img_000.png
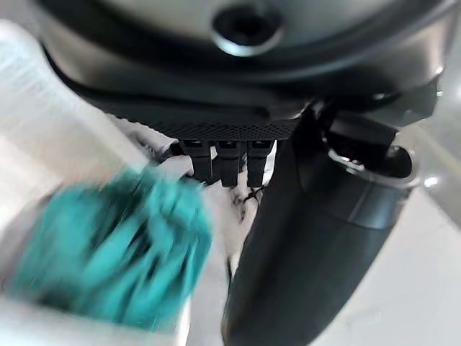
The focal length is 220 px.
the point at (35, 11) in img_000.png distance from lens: 1.7 inches
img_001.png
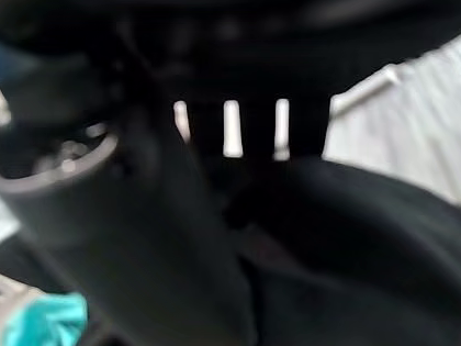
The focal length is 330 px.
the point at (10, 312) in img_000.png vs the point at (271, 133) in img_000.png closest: the point at (271, 133) in img_000.png
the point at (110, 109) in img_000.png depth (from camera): 2.4 inches
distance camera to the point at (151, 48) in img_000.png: 1.8 inches
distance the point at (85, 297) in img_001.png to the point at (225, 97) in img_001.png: 2.1 inches
